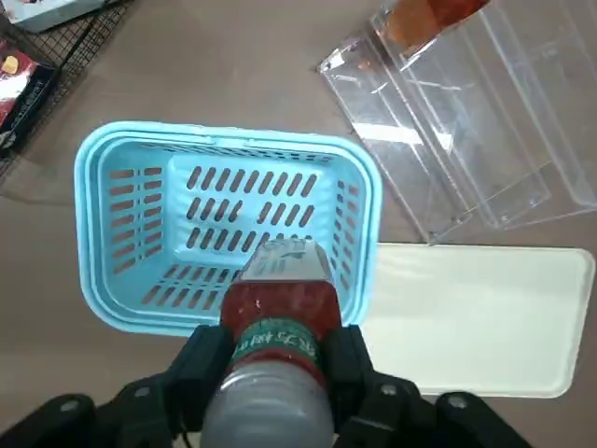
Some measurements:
### Which has the larger depth value, the basket at 225,136 or the spot at pixel 126,46?
The spot at pixel 126,46

### Which has the larger depth value, the spot at pixel 331,139 or the spot at pixel 43,55?
The spot at pixel 43,55

### Which has the larger depth value, the spot at pixel 104,139 or the spot at pixel 580,118?
The spot at pixel 580,118

